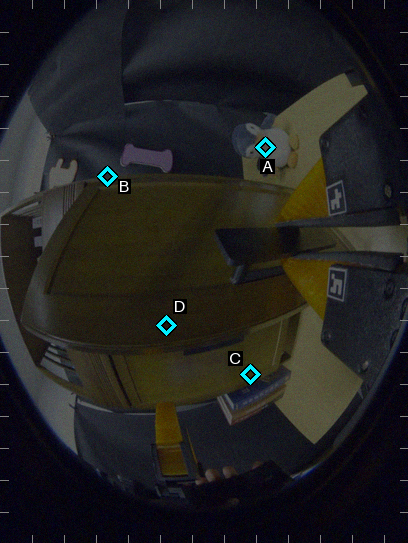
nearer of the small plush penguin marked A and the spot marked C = small plush penguin marked A
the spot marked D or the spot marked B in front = spot marked D
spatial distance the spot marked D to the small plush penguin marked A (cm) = 54.7
